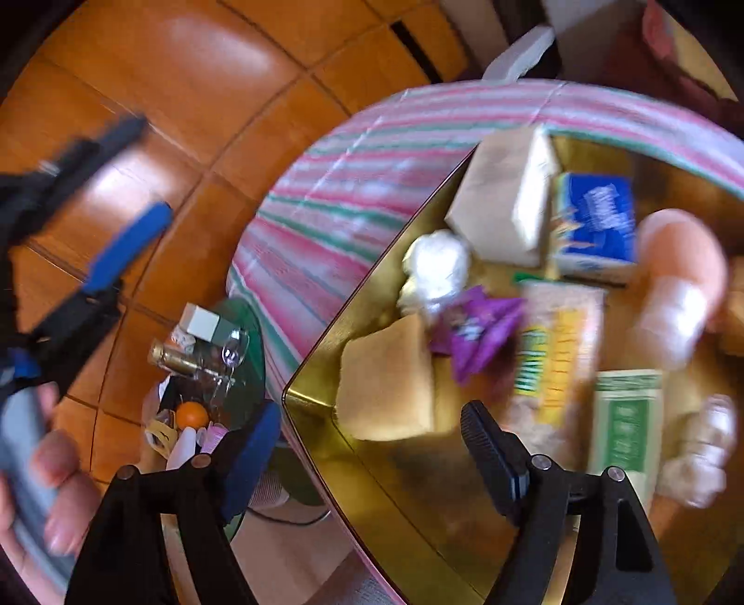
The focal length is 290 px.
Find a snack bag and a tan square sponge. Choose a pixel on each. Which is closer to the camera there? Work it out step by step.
Snack bag: pixel (559, 341), depth ≈ 11.7 cm
Tan square sponge: pixel (386, 387), depth ≈ 16.1 cm
Comparison: 11.7 < 16.1
Closer to the camera: snack bag
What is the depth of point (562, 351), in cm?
11.4
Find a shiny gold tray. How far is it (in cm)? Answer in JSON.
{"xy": [414, 503], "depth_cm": 15.4}
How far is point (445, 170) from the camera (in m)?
0.269
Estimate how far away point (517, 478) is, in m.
0.064
